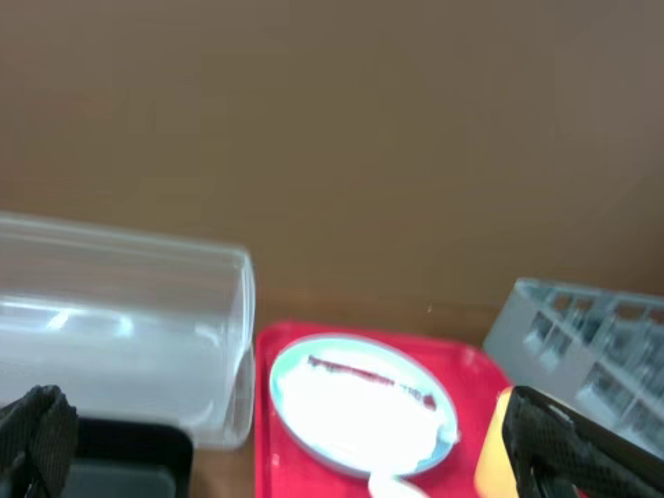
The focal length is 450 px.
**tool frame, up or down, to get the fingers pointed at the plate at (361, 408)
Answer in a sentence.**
Move down.

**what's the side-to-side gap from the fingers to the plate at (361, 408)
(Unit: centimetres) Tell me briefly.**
About 7.2 centimeters right, I think.

